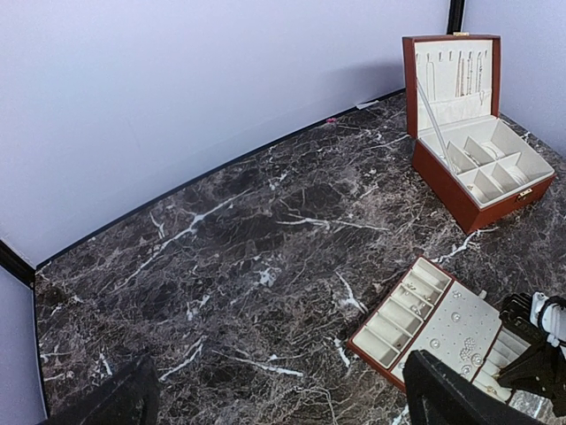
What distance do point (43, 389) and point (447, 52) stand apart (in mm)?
853

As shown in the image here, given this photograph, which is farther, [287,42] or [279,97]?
[279,97]

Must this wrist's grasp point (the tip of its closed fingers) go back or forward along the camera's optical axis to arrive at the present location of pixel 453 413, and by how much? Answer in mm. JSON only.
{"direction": "back", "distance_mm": 33}

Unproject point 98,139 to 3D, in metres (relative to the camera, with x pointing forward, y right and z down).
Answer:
(0.429, -0.289, -0.121)

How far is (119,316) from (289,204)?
12.56 inches

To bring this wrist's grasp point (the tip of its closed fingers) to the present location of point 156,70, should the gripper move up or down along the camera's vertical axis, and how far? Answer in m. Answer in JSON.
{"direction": "up", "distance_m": 0.276}

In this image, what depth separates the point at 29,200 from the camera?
0.414 metres

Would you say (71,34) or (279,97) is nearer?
(71,34)

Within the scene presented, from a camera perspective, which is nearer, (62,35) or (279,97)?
(62,35)

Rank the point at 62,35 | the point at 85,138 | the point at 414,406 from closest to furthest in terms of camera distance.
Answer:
the point at 414,406 → the point at 62,35 → the point at 85,138

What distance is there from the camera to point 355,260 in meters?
0.408

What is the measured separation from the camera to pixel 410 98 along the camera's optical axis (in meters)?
0.442

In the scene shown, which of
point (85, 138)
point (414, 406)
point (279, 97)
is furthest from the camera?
point (279, 97)

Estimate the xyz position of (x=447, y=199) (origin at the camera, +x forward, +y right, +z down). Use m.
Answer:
(0.435, 0.275, -0.023)

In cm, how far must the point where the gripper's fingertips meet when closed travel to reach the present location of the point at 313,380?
26.5

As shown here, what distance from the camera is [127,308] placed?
0.401 metres

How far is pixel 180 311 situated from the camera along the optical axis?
0.391m

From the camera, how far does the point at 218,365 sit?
338 mm

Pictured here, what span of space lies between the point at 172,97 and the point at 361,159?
34.7cm

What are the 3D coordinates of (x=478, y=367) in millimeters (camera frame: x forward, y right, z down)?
(265, 234, 176)

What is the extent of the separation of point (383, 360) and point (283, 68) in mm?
499

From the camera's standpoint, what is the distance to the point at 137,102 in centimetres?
42.8

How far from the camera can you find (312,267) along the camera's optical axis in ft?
1.346

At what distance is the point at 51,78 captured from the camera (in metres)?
0.328

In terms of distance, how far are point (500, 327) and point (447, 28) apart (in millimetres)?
780

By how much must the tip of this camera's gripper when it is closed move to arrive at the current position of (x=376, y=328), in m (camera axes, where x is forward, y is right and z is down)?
(0.231, 0.115, 0.079)

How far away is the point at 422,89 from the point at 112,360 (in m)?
0.609
